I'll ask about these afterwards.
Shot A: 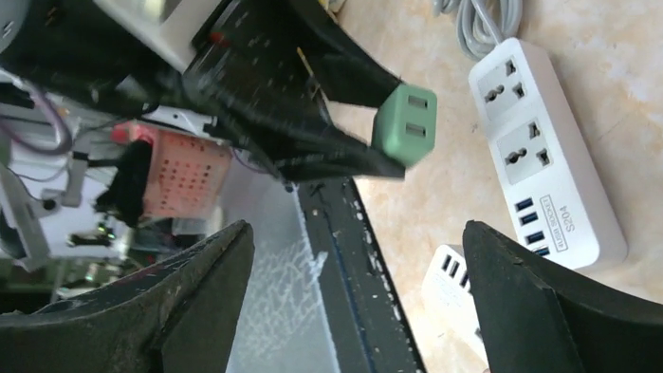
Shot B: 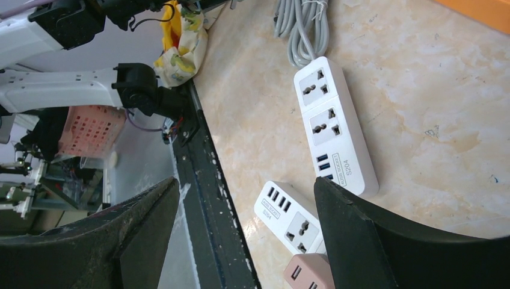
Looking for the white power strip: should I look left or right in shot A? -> right
